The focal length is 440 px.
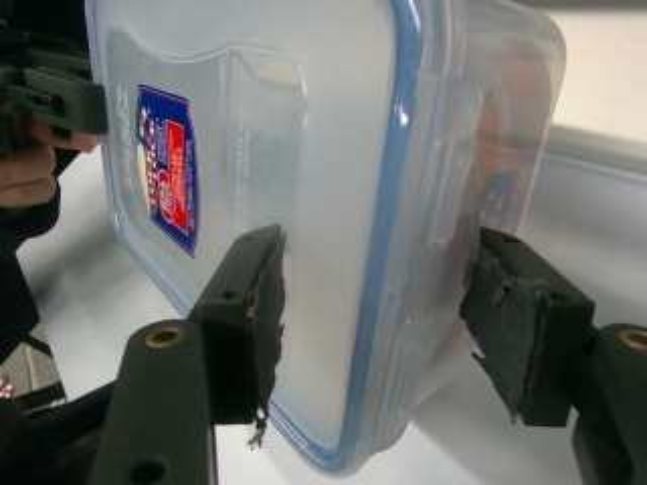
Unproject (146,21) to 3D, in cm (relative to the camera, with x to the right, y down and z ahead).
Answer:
(-6.6, -8.3, 16.5)

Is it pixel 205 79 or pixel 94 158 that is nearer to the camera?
pixel 205 79

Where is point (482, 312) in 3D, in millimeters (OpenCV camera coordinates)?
(33, 14, 91)

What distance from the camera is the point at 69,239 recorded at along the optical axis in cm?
42.9

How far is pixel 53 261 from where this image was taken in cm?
42.4

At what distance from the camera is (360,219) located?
0.083m

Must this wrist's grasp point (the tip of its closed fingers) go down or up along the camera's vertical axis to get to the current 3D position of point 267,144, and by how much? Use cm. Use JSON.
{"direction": "up", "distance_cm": 3.0}

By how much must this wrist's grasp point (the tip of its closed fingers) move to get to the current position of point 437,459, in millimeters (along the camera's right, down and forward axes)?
(33, 77, 54)

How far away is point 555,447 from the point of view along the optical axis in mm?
149

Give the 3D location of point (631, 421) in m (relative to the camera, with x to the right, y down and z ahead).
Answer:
(0.037, 0.022, 0.052)

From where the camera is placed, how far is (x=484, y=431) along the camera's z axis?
163 millimetres

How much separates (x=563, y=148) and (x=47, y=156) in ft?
0.982

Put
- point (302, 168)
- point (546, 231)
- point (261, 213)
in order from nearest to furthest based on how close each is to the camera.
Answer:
point (302, 168)
point (261, 213)
point (546, 231)

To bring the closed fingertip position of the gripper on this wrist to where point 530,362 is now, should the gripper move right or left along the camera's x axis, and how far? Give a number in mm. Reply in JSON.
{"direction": "right", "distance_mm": 24}

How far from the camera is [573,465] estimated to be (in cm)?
14.4

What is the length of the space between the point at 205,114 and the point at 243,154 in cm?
2.9

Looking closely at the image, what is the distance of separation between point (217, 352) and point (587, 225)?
170mm

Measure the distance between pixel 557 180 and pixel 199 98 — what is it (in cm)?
15.8

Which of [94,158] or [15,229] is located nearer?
[15,229]

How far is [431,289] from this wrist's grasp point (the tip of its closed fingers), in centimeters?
2.6

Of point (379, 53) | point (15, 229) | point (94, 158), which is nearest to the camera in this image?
point (379, 53)

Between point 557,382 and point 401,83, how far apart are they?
55 mm

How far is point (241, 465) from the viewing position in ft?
0.686

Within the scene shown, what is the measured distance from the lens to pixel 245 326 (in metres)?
0.070

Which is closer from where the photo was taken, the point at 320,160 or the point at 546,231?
the point at 320,160

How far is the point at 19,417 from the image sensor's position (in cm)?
5.3

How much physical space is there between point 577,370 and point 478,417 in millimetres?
111
